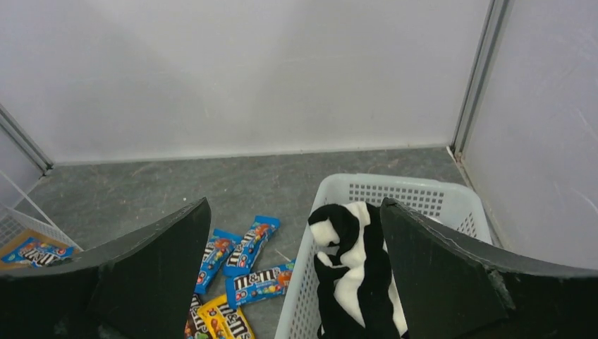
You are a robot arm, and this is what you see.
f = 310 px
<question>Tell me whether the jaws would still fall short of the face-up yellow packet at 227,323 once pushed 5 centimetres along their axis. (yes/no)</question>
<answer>no</answer>
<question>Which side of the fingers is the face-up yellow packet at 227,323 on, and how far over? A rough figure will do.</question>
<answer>Measured left/right from the fingertips, the face-up yellow packet at 227,323 sits 11 centimetres to the left.</answer>
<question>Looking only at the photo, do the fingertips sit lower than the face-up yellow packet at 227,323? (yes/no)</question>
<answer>No.</answer>
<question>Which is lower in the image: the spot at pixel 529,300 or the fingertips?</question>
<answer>In the image, the spot at pixel 529,300 appears lower than the fingertips.</answer>
